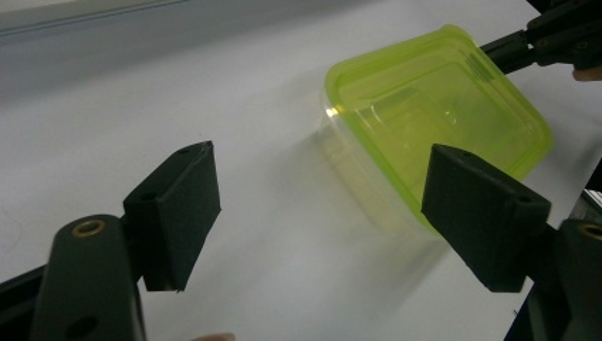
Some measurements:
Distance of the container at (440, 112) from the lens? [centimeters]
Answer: It's 21.5 cm away.
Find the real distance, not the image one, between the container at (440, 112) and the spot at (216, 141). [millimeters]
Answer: My estimate is 153 mm.
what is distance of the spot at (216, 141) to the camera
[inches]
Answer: Around 7.1 in.
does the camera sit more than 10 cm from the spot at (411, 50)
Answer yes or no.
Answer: yes
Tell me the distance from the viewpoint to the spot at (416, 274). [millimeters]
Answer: Somewhere near 186 mm.
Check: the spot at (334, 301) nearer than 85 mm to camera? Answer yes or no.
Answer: no
